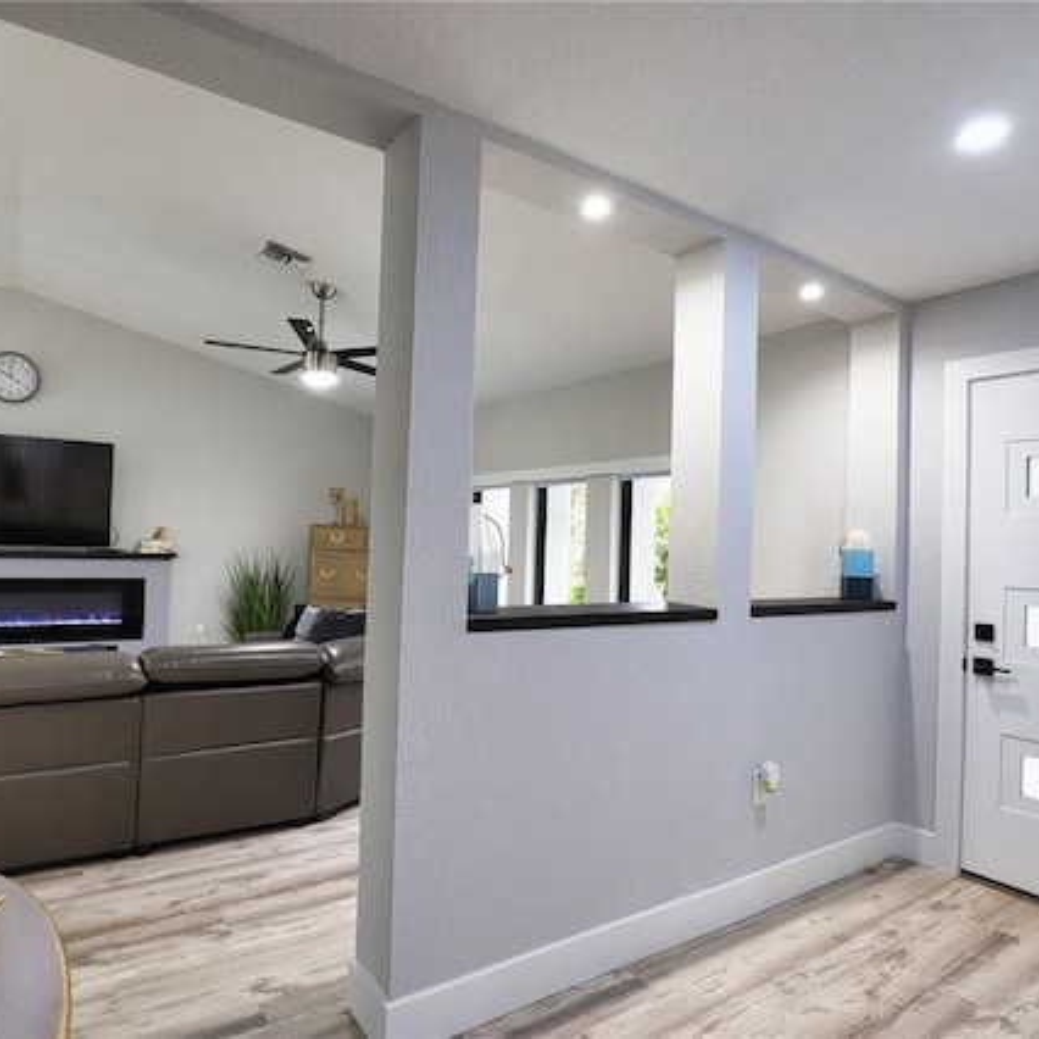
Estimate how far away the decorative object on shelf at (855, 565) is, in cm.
307.2
